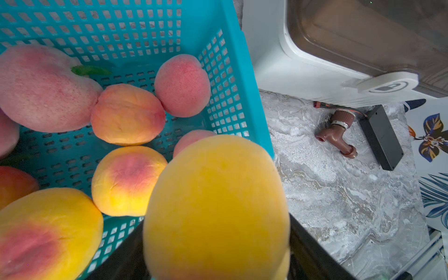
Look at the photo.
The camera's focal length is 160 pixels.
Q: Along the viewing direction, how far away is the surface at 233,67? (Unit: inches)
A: 7.0 inches
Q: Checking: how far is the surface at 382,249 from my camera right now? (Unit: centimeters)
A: 39.3 centimeters
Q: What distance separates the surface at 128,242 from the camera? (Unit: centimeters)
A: 7.3 centimeters
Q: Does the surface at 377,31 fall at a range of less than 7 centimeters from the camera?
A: No
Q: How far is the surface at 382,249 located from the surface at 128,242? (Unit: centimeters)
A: 59.7 centimeters
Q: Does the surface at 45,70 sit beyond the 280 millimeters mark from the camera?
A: No
